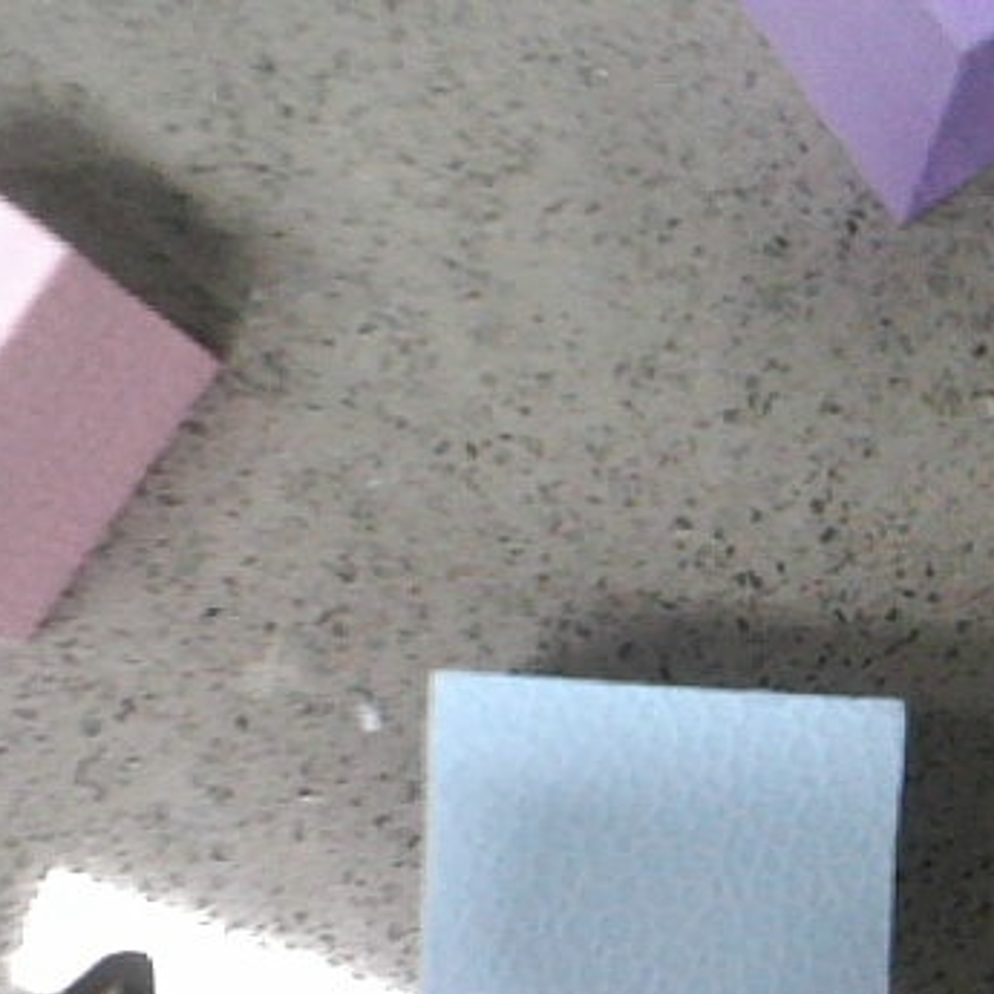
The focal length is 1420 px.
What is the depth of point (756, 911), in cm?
16.8
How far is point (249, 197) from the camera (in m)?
0.246
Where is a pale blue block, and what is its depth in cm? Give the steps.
Location: (658, 862)
Endpoints: (425, 915), (888, 943)
Apparent size = √((888 - 425)² + (943 - 915)²) = 464 px
Real size ≈ 5.5 cm
Distance from the camera = focal length × real size / apparent size = 1420 × 5.5 / 464 = 16.8 cm
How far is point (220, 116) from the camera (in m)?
0.247
